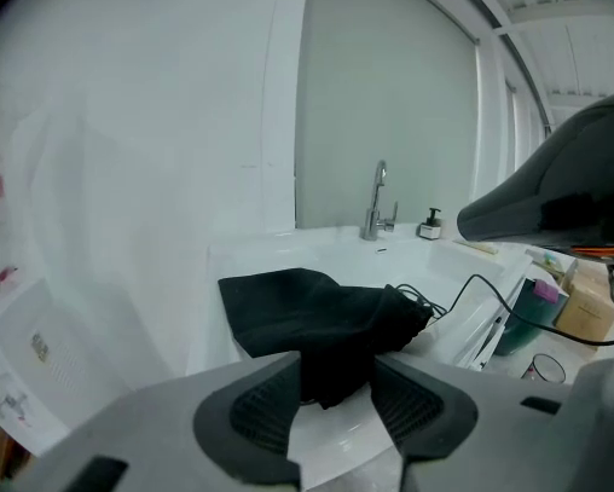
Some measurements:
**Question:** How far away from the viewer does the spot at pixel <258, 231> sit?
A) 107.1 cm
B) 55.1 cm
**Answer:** B

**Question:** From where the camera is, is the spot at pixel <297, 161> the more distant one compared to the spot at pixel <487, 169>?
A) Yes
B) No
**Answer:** B

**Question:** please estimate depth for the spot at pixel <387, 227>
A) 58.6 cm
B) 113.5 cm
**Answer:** A

